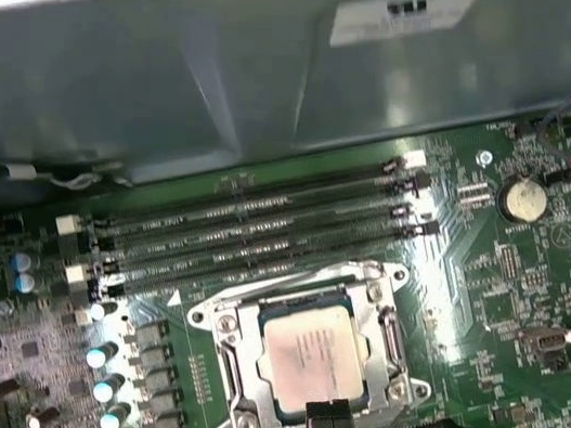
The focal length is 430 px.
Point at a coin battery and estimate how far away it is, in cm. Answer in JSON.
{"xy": [523, 198], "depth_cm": 20.0}
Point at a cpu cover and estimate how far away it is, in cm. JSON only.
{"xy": [244, 361], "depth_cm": 19.0}
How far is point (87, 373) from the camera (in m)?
0.190
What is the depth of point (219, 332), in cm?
18.9
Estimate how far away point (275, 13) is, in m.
0.080
